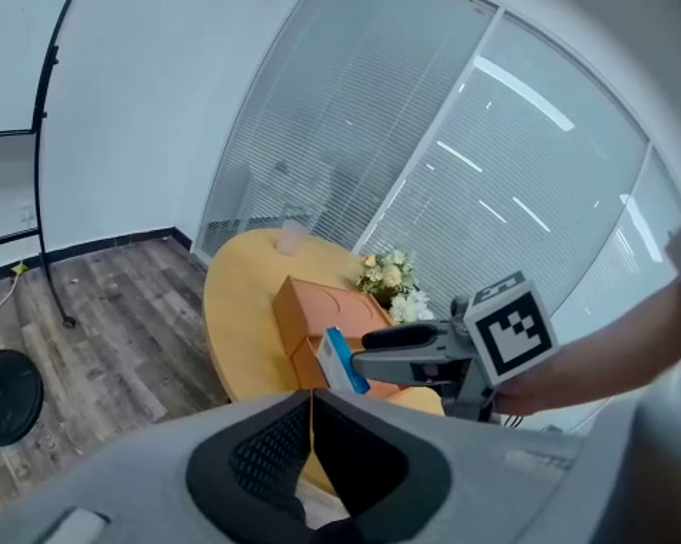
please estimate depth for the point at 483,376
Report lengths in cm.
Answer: 15.0 cm.
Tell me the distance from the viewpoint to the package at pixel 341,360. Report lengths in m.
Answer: 0.232 m.
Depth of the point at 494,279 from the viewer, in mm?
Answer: 1039 mm.
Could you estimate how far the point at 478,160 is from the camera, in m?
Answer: 0.928 m.
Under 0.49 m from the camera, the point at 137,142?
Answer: No.
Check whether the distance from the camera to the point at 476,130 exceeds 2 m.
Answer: No.
